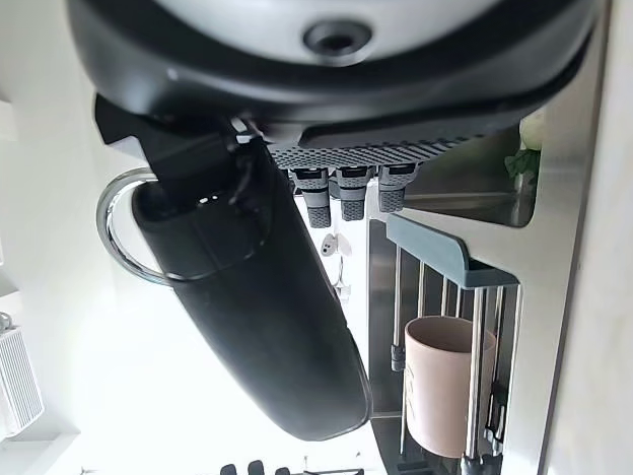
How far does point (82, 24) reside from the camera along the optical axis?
0.04 m

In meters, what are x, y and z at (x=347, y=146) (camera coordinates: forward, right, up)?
(0.065, 0.006, 0.019)

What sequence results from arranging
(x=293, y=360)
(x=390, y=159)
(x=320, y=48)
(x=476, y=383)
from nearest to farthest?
(x=320, y=48) < (x=293, y=360) < (x=390, y=159) < (x=476, y=383)

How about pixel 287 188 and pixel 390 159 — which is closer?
pixel 287 188

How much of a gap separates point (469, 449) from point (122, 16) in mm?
329

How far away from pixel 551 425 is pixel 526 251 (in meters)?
0.09

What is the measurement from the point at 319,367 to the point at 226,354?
21 mm

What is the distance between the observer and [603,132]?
11.9 centimetres

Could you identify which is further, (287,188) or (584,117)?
(584,117)

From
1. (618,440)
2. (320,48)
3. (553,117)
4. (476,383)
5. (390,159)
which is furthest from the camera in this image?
(476,383)

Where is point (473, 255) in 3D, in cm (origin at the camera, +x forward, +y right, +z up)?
(20.6, 10.5, -1.2)

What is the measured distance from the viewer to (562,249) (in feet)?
0.45

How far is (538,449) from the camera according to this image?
0.499 feet

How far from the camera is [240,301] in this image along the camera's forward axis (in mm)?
61

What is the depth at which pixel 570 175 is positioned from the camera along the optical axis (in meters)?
0.13

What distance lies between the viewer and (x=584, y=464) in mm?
126

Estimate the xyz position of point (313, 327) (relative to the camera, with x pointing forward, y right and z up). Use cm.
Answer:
(6.6, -0.1, -1.9)

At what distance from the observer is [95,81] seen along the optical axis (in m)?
0.05

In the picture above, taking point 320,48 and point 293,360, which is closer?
point 320,48

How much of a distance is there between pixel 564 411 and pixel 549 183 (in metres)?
0.11

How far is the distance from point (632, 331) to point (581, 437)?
0.06 meters

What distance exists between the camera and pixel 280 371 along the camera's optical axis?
0.07 m

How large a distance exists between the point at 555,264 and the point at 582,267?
13mm
